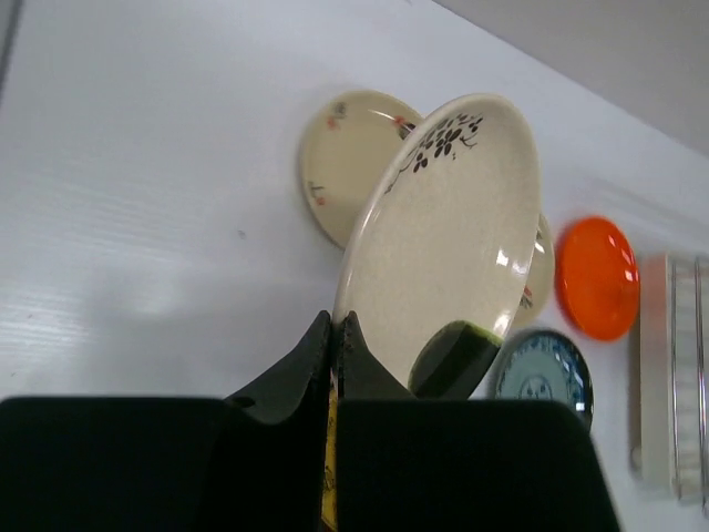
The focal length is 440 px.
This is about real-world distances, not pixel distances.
**Question:** How far from the spot at pixel 255,330 is the spot at pixel 649,74?
**Answer:** About 566 millimetres

**Question:** How far from the spot at pixel 336,196 is the spot at pixel 239,112?
**Answer:** About 99 millimetres

**Question:** How far from the spot at pixel 20,217 is the spot at pixel 650,218?
**Answer:** About 719 millimetres

**Question:** Which of these two is further from the camera: the spot at pixel 255,330, the spot at pixel 20,217?
**Answer:** The spot at pixel 255,330

